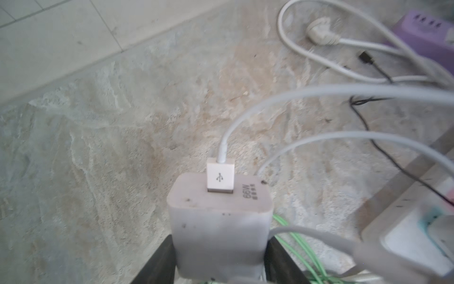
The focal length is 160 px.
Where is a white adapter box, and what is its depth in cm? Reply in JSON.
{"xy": [220, 223], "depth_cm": 7.2}
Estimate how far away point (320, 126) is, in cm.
23.8
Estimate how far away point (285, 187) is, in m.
0.216
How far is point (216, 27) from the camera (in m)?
0.298
